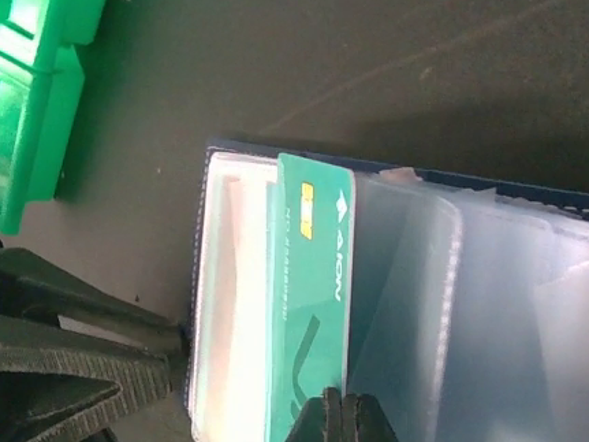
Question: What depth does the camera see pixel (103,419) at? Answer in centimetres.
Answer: Approx. 17.9 centimetres.

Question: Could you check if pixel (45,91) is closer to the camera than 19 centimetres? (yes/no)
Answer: No.

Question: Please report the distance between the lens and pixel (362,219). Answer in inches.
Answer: Approx. 3.7 inches.

